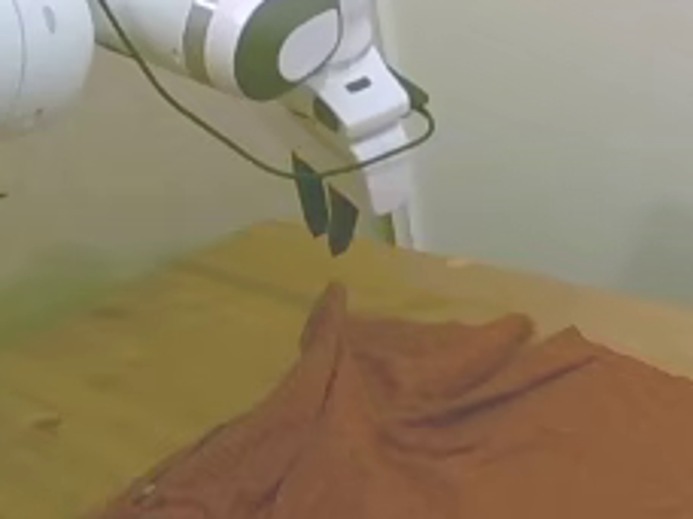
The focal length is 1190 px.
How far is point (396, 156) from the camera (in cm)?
95.1
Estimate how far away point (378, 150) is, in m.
0.940
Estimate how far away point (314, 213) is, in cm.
107.7
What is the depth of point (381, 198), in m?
0.956
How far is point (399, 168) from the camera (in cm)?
95.6
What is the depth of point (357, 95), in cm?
93.6
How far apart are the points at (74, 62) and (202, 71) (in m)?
0.195
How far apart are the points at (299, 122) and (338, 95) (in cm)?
9.3
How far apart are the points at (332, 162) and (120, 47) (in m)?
0.203
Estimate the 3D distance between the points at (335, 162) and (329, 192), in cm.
5.8
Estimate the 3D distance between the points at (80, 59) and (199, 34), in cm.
17.8
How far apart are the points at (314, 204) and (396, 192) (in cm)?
13.4
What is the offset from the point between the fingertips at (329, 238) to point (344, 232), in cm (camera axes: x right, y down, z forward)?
1.6, -0.8, -2.1
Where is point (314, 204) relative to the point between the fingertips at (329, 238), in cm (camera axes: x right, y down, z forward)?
-1.2, -3.3, -2.0
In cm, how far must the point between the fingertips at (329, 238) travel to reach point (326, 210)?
5.1
